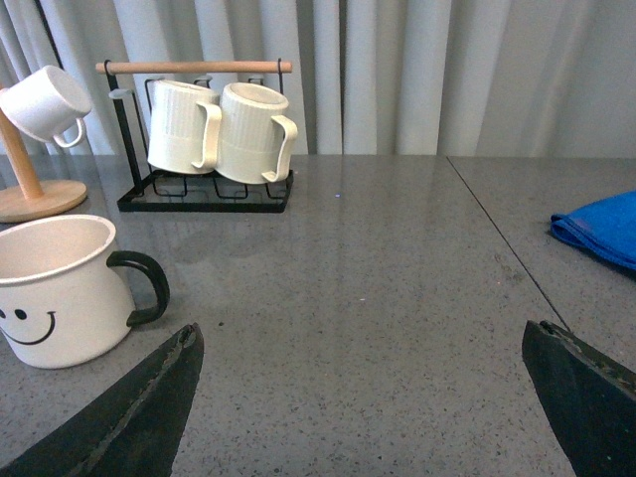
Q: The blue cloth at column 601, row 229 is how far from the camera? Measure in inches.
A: 16.4 inches
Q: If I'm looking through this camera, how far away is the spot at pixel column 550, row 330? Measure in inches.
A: 3.5 inches
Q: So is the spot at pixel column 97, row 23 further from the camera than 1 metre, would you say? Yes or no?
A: no
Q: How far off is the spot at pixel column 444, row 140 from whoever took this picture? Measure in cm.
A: 72.2 centimetres
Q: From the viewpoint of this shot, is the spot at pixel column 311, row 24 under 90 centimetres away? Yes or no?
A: yes
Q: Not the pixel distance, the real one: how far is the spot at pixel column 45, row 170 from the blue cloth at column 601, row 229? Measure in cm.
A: 81.2 centimetres
